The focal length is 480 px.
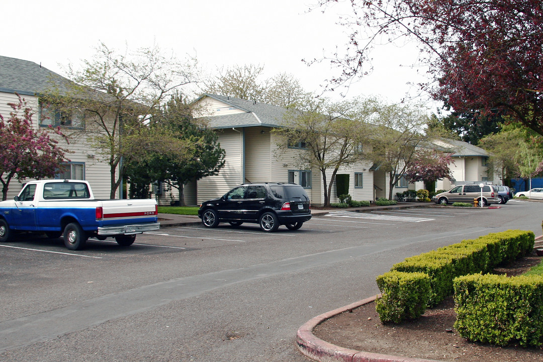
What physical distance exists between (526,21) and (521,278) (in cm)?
492

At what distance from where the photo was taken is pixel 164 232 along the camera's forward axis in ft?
59.5

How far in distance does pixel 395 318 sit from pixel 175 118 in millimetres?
16514

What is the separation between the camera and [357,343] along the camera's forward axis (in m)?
5.02

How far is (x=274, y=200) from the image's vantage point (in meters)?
18.0

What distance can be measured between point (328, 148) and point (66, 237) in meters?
20.2

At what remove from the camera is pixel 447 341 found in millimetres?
5047

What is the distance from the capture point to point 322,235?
17234mm

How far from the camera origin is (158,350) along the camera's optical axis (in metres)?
5.11

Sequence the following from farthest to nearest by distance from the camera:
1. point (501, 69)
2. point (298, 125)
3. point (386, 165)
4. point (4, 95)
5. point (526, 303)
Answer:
1. point (386, 165)
2. point (298, 125)
3. point (4, 95)
4. point (501, 69)
5. point (526, 303)

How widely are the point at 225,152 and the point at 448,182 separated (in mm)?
38404

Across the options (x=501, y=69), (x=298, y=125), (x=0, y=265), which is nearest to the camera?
(x=501, y=69)

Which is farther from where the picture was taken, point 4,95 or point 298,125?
point 298,125

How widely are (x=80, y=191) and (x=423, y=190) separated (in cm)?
3583

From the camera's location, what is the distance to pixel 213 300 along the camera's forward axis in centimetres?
727

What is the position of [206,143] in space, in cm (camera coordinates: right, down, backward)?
(-386, -222, -2870)

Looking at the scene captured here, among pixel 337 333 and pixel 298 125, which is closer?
pixel 337 333

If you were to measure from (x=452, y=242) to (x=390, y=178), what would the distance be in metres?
24.4

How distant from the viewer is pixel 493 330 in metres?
4.80

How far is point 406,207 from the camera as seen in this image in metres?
36.4

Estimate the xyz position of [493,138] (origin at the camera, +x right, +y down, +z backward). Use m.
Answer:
(28.68, -5.49, -62.62)

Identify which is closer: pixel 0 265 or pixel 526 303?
pixel 526 303

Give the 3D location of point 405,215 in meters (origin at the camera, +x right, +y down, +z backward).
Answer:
(7.75, 2.02, -28.05)
